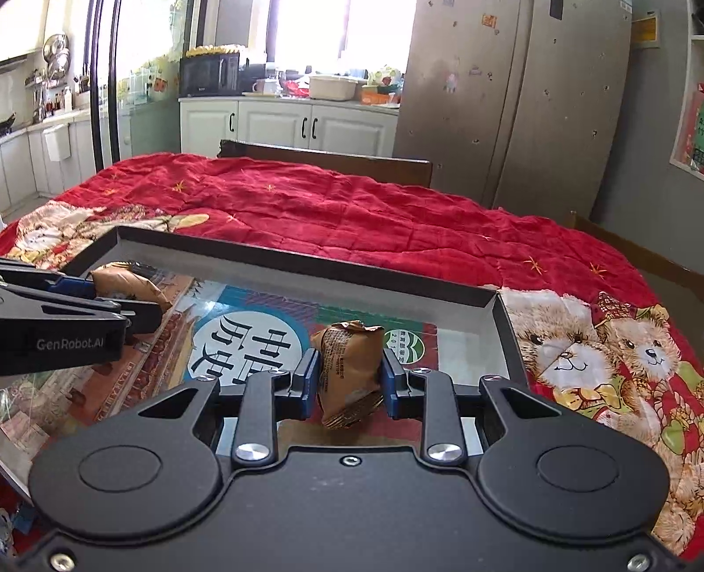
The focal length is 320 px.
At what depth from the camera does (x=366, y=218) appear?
373 mm

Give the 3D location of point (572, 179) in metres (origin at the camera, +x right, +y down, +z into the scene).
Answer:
(0.921, -0.404, 1.087)

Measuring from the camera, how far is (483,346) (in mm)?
208

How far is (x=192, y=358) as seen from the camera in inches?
7.11

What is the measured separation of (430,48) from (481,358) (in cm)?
121.4

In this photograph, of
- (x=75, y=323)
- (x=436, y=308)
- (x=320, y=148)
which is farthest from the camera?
(x=320, y=148)

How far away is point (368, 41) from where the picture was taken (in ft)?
5.445

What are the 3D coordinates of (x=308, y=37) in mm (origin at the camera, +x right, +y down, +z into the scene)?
(-269, -1577, 1727)

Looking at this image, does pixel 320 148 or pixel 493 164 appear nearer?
pixel 493 164

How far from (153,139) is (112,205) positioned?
1.855m

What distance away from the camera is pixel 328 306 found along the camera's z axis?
0.762 feet

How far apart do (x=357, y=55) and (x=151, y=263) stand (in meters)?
2.040

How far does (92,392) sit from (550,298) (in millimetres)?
377

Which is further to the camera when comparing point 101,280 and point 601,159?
point 601,159

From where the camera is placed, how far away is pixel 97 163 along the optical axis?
1.333m

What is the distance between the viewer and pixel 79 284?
14.9 cm

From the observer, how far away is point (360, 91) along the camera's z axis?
165.2 cm

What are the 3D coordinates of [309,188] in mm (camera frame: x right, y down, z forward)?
(-54, -120, 436)

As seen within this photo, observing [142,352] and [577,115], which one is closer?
[142,352]

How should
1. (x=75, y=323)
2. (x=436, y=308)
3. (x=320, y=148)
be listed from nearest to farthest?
(x=75, y=323) → (x=436, y=308) → (x=320, y=148)

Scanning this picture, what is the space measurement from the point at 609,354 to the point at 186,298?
361 mm

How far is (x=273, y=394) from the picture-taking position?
82 mm

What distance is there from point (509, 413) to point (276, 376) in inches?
2.61
